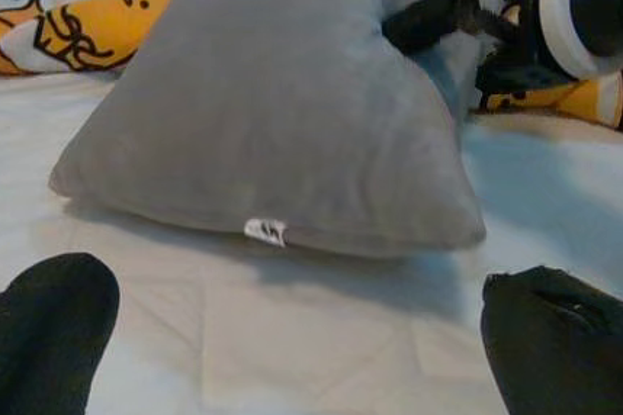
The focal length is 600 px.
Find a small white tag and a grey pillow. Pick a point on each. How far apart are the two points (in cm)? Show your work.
Small white tag: at (267, 232), depth ≈ 32.7 cm
Grey pillow: at (315, 84), depth ≈ 31.3 cm
Difference across the image ≈ 8.2 cm
Depth difference = 32.7 - 31.3 = 1.4 cm
Distance = √(difference across the image² + depth difference²) = √(8.2² + 1.4²) = 8.3 cm
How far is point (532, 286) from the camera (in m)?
0.09
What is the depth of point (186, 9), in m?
0.37
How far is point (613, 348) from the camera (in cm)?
7.2
